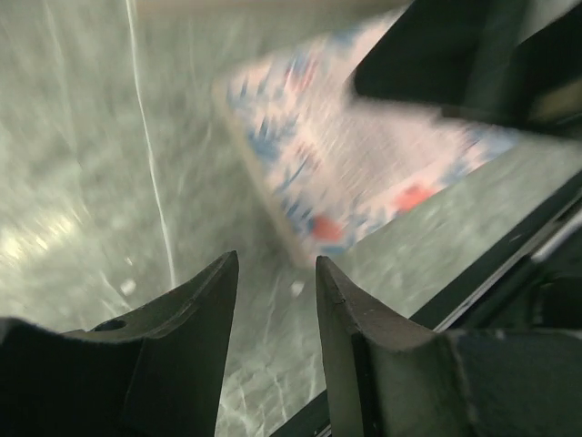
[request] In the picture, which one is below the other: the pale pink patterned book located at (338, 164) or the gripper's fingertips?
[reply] the gripper's fingertips
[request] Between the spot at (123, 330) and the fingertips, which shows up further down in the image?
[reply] the spot at (123, 330)
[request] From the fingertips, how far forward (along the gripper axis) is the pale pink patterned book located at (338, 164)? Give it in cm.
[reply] 9.4
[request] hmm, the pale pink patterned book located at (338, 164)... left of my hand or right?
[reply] right
